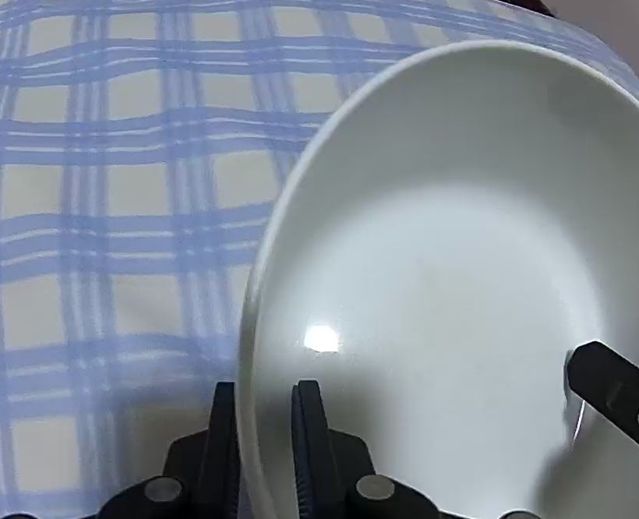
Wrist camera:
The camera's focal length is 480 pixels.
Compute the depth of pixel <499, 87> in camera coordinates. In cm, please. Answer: Approximately 11.9cm.
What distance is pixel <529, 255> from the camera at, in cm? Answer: Approximately 15.4cm.
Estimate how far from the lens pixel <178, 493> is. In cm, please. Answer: Approximately 7.0cm.
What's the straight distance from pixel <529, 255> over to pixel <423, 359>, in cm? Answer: Approximately 5.3cm.
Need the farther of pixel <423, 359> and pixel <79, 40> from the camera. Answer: Pixel <79, 40>.
